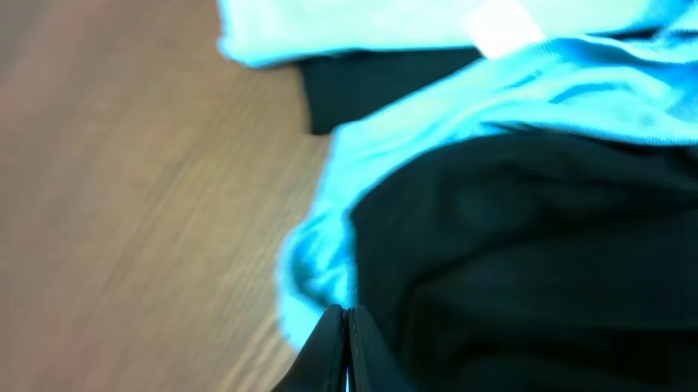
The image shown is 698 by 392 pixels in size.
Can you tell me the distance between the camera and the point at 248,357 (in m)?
0.199

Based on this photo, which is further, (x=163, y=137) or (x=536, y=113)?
(x=163, y=137)

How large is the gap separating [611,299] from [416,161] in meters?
0.103

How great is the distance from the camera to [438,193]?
0.558 ft

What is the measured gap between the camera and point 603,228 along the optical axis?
0.504 feet

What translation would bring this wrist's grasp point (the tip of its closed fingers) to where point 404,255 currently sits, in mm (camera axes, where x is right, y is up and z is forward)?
(28, 6, 75)

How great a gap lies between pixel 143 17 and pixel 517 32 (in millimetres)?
292

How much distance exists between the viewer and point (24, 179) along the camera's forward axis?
29.5cm

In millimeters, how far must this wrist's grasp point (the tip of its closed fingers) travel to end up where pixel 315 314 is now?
91

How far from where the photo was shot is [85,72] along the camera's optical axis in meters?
0.303

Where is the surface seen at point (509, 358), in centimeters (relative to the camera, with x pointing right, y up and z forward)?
(7.2, -7.3, 15.5)

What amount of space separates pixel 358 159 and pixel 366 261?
2.32 inches

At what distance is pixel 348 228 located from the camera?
0.620 ft

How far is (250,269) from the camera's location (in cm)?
21.2

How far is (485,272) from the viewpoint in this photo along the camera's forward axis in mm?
160

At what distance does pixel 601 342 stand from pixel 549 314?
22 millimetres

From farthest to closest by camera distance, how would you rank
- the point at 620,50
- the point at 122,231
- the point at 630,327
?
the point at 122,231 → the point at 620,50 → the point at 630,327

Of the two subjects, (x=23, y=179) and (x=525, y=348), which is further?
(x=23, y=179)

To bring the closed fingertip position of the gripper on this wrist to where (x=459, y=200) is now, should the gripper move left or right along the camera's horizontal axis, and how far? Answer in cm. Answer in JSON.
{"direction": "right", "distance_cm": 5.4}

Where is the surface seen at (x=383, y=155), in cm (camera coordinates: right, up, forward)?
(2.1, 2.2, 19.7)

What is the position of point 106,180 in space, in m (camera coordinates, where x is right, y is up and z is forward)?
(-0.181, 0.011, 0.266)

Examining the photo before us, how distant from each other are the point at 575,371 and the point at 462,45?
0.171 meters

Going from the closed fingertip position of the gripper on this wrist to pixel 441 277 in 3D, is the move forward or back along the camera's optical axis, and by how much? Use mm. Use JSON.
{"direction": "forward", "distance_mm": 70}

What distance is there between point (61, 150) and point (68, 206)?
5.2 cm

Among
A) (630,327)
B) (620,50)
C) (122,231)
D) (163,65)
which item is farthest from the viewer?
(163,65)

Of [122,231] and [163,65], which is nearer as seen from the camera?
[122,231]

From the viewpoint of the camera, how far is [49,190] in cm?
28.3
